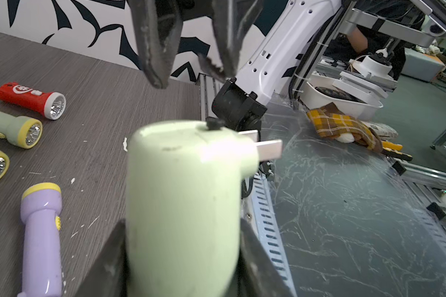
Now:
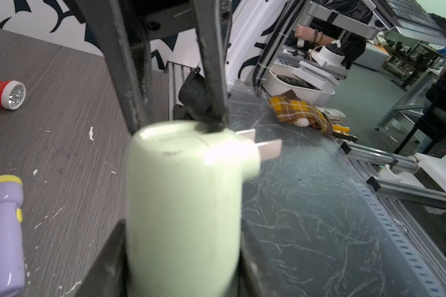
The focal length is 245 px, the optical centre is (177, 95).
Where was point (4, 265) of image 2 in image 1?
[43, 272]
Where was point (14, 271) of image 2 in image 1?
[51, 279]
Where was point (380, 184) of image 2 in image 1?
[445, 212]
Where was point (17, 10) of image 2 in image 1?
[59, 27]
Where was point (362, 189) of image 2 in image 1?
[422, 217]
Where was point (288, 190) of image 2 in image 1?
[333, 212]
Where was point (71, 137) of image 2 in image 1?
[106, 148]
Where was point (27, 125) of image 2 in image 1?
[66, 135]
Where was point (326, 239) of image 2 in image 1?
[380, 272]
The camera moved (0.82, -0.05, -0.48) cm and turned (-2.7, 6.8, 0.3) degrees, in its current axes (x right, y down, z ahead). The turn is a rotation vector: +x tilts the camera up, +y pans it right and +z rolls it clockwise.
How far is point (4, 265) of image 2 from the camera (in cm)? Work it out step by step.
Match in image 1: (43, 272)
Lens distortion: small, but non-square pixels can throw off triangulation
Depth ≈ 24.8 cm
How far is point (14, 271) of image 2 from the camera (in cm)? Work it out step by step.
Match in image 1: (51, 279)
Lens distortion: small, but non-square pixels can throw off triangulation
Depth ≈ 24.8 cm
